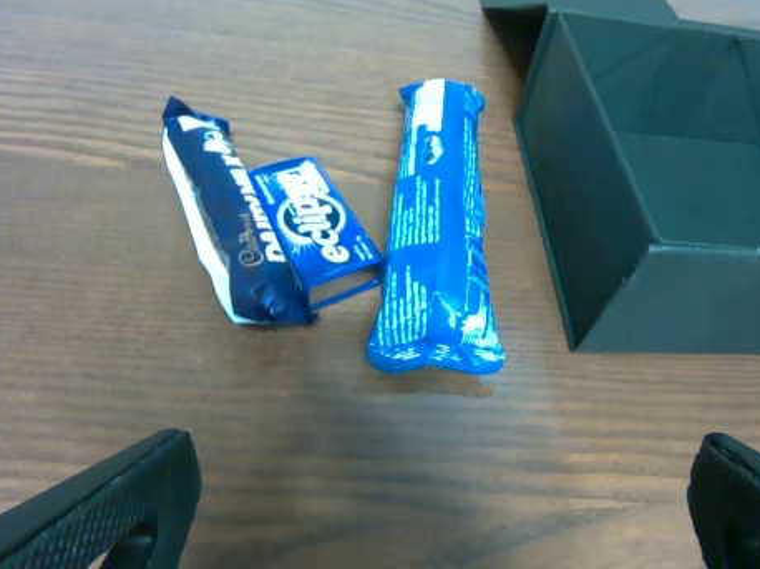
### Measuring the gap starting at the gripper and ending at the blue Eclipse pack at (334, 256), which direction would the ruler point, from the camera's view, left or right?
left

### After a horizontal flip of this photo, the blue Eclipse pack would be on which side of the gripper: right or left?
right

